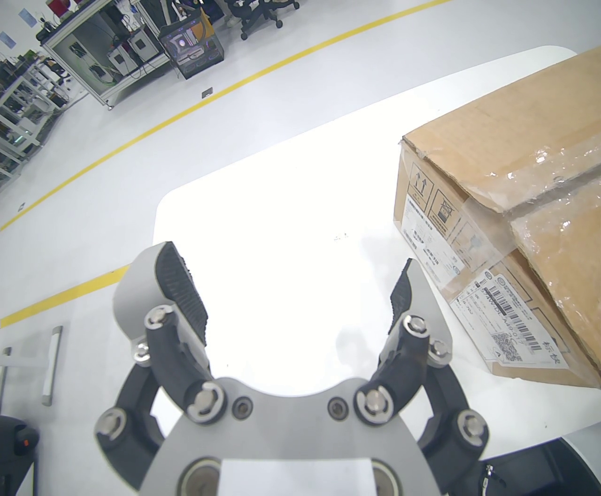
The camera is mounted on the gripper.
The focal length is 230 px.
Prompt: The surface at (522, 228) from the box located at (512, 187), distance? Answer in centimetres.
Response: approx. 3.6 centimetres

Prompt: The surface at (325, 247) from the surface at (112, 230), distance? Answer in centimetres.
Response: approx. 182.9 centimetres

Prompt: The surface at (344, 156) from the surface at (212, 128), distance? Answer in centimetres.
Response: approx. 163.4 centimetres

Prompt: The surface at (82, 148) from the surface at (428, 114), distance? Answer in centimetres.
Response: approx. 338.0 centimetres

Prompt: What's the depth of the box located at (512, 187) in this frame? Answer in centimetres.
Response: approx. 16.0 centimetres

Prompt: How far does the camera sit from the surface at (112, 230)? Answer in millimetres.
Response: approx. 1584 millimetres

